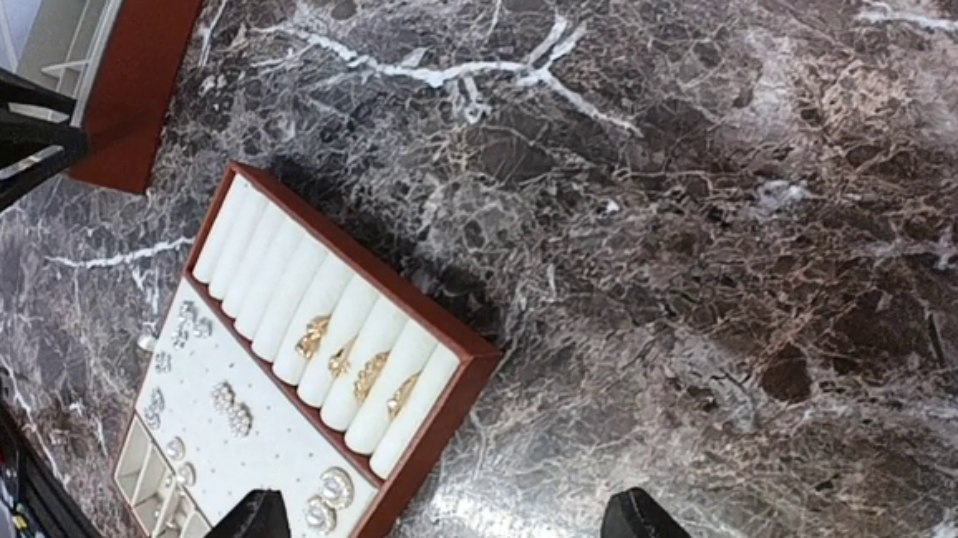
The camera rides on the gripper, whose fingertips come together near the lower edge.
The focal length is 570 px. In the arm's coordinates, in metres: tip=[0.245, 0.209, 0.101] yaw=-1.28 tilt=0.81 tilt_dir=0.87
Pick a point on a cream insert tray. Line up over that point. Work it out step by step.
Cream insert tray: at (310, 376)
Going straight down, the gripper lands at: (591, 441)
Offset right in the picture ≈ -0.103 m
Offset up in the picture ≈ 0.020 m
Picture right, in the arm's axes = (cos(yaw), sin(yaw)) = (cos(-1.28), sin(-1.28)) = (0.287, -0.958)
Picture up, in the arm's axes = (-sin(yaw), cos(yaw)) = (0.958, 0.287)
Move = offset right * picture right + offset up * picture up = -0.103 * (0.287, -0.958) + 0.020 * (0.958, 0.287) = (-0.010, 0.104) m
Target = tip + move = (0.245, 0.209) + (-0.010, 0.104) = (0.235, 0.313) m
Distance to move = sqrt((-0.010)^2 + 0.104^2) = 0.104 m
Already lined up (within 0.02 m)? 0.104 >= 0.02, so no
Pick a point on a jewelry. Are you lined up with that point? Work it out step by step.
Jewelry: at (377, 365)
Going straight down, the gripper lands at: (591, 441)
Offset right in the picture ≈ -0.069 m
Offset up in the picture ≈ 0.026 m
Picture right, in the arm's axes = (cos(yaw), sin(yaw)) = (cos(-1.28), sin(-1.28)) = (0.287, -0.958)
Picture up, in the arm's axes = (-sin(yaw), cos(yaw)) = (0.958, 0.287)
Move = offset right * picture right + offset up * picture up = -0.069 * (0.287, -0.958) + 0.026 * (0.958, 0.287) = (0.005, 0.074) m
Target = tip + move = (0.245, 0.209) + (0.005, 0.074) = (0.250, 0.283) m
Distance to move = sqrt(0.005^2 + 0.074^2) = 0.074 m
Lined up (within 0.02 m)? 0.074 >= 0.02, so no
